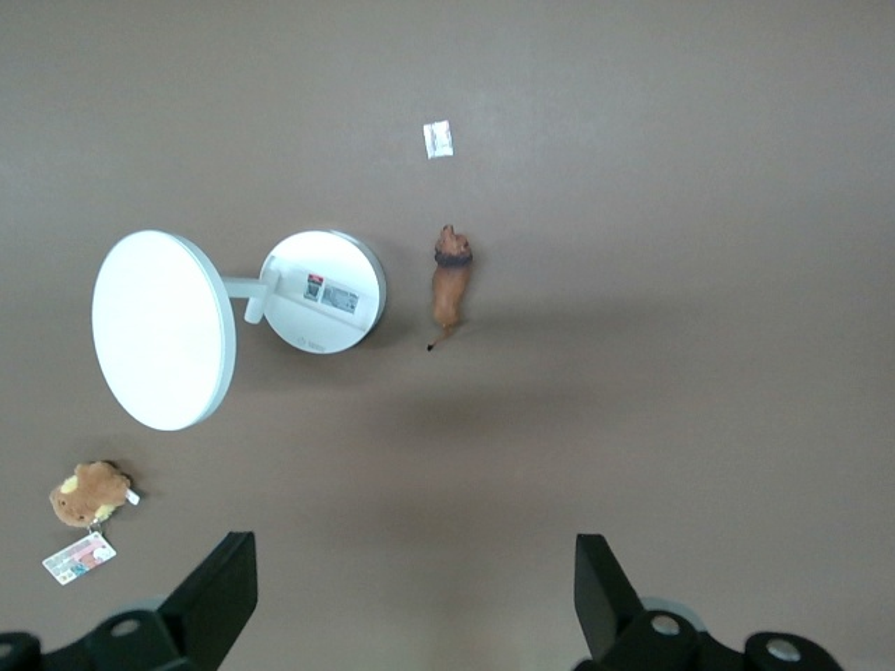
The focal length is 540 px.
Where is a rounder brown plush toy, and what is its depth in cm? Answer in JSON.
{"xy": [88, 496], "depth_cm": 58.5}
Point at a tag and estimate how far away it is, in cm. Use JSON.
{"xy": [88, 552], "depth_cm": 63.3}
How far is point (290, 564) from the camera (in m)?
0.624
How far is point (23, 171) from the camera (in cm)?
53.6
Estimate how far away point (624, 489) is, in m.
0.575
